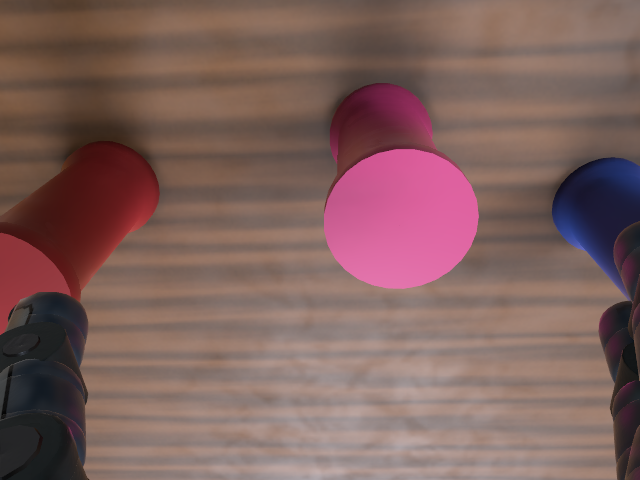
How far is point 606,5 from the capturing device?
11.67 inches

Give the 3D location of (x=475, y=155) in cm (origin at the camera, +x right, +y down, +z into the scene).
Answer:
(9.7, -5.3, 33.7)

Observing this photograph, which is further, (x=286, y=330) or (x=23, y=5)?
(x=286, y=330)

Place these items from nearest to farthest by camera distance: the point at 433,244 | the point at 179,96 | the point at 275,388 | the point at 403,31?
the point at 433,244, the point at 403,31, the point at 179,96, the point at 275,388

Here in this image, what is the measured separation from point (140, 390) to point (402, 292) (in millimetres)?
226

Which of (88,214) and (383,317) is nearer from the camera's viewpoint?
(88,214)

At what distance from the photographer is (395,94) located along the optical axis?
30.9 centimetres

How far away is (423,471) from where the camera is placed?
46.5 centimetres

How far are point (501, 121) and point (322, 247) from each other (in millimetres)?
140

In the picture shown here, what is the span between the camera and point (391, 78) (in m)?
0.32

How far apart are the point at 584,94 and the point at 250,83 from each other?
0.20 metres

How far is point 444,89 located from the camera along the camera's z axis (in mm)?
320

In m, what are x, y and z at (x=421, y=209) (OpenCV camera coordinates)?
(0.040, -0.012, 0.214)

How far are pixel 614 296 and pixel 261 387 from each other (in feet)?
0.89

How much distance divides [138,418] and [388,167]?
0.35 meters

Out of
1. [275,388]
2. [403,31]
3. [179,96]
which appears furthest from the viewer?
[275,388]

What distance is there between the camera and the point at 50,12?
308 millimetres

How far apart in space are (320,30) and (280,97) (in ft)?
0.15

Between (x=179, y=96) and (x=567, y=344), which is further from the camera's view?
(x=567, y=344)

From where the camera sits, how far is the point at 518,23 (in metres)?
0.30

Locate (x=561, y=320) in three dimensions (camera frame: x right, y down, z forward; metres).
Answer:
(0.175, 0.058, 0.390)

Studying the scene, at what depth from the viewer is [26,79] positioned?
12.82 inches

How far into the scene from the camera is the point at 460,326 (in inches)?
15.59
